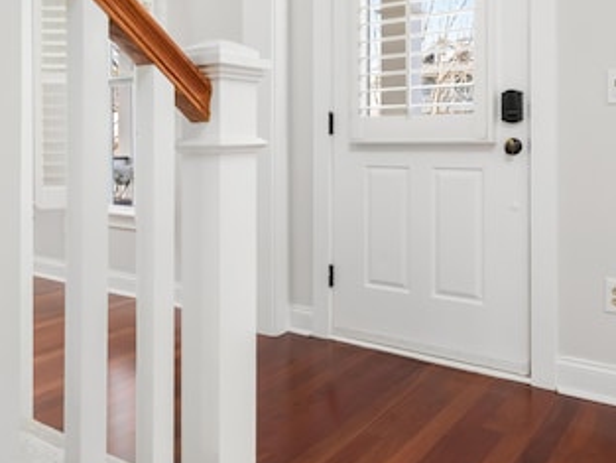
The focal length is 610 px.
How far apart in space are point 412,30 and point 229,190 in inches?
69.9

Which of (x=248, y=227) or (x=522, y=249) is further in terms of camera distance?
(x=522, y=249)

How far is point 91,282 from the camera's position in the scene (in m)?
0.93

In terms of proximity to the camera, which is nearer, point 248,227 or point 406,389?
point 248,227

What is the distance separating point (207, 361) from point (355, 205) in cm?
178

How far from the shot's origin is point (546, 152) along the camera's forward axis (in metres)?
2.27

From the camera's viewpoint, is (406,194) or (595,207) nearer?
(595,207)

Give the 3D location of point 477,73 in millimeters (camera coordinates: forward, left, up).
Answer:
(2419, -693, 646)

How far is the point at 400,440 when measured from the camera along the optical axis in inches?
78.8

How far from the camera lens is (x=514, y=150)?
7.69 ft

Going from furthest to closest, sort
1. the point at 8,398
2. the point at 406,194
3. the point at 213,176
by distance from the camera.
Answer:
1. the point at 406,194
2. the point at 213,176
3. the point at 8,398

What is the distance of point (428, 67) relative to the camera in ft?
8.39

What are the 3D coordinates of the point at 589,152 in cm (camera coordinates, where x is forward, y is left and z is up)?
(219, -104, 29)

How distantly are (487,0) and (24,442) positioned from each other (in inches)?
84.9

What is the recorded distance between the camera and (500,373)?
2.48m

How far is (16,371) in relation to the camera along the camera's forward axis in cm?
84

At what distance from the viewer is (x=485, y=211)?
2479 mm

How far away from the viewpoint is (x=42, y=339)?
119 inches

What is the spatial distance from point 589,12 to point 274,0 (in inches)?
56.9

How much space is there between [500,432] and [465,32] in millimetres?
1535

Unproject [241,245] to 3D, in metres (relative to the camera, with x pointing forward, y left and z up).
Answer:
(1.16, 0.12, -0.02)

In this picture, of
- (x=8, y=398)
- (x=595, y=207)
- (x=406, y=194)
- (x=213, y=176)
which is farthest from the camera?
(x=406, y=194)

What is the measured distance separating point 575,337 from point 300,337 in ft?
4.21
